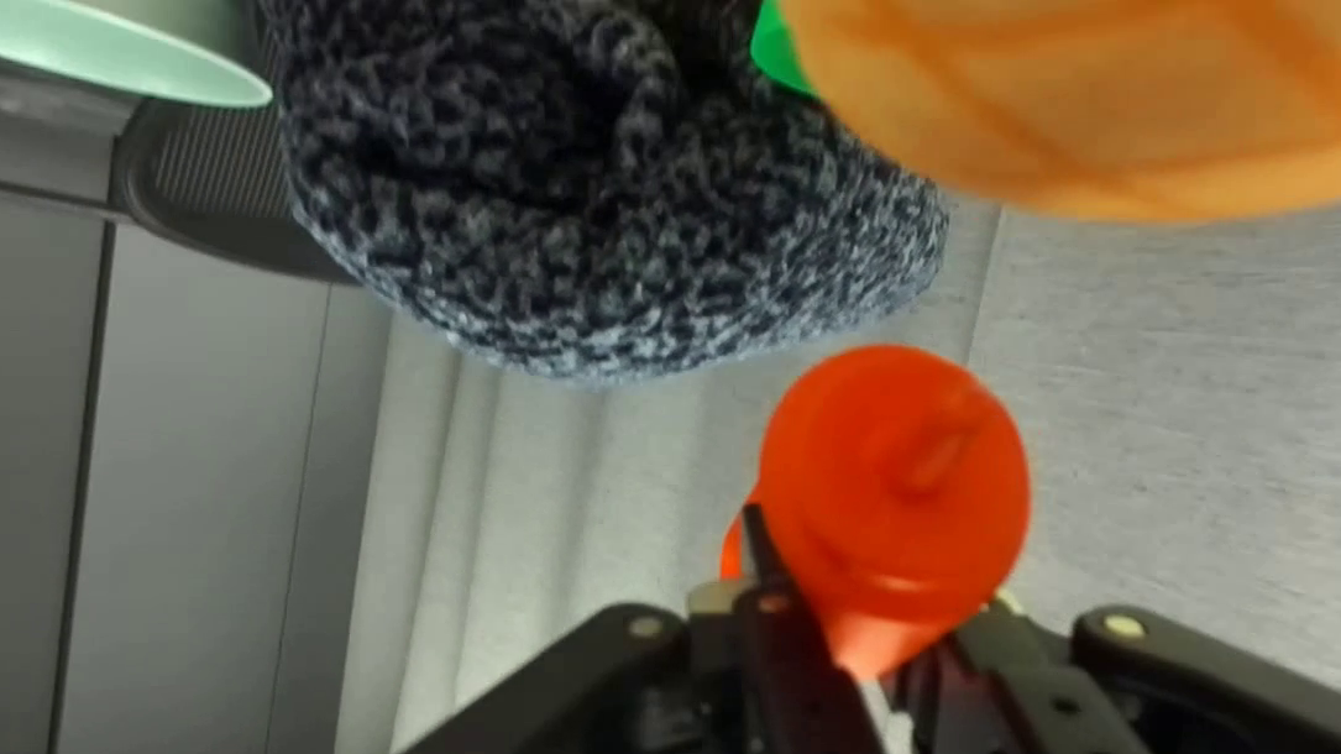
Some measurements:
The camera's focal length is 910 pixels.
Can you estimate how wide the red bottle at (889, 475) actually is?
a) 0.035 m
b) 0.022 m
a

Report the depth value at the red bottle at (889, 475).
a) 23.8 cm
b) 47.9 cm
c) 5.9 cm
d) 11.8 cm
d

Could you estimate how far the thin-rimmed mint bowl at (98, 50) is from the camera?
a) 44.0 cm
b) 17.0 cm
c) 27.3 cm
a

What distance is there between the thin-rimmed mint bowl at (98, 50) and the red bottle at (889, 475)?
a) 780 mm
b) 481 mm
b

